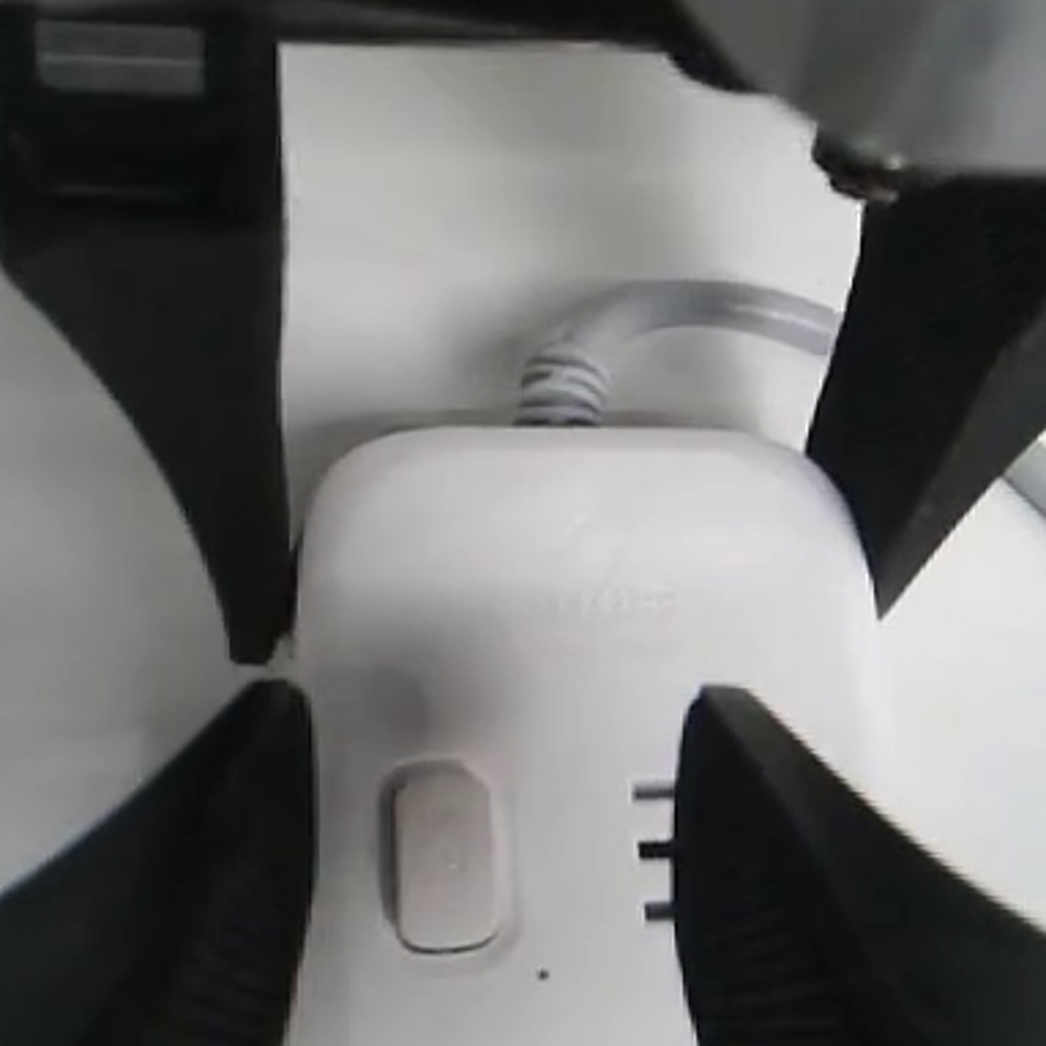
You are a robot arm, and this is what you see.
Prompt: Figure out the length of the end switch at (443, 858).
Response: 0.8 inches.

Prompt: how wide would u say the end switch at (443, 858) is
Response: 0.5 inches.

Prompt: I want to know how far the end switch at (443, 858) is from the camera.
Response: 5.6 inches.

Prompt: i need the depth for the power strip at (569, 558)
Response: 6.2 inches.

